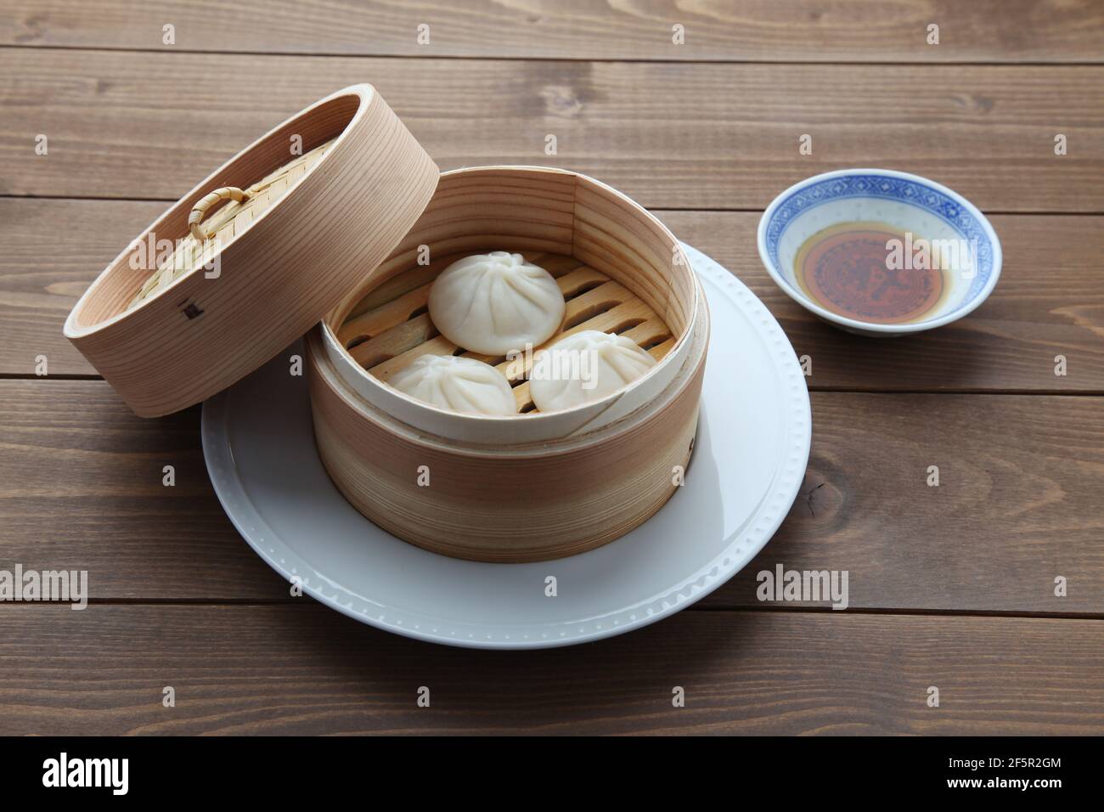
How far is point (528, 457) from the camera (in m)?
0.60
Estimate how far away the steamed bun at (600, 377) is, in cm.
61.4
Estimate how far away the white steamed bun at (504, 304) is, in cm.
64.2
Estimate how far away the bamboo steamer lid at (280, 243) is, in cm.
58.7
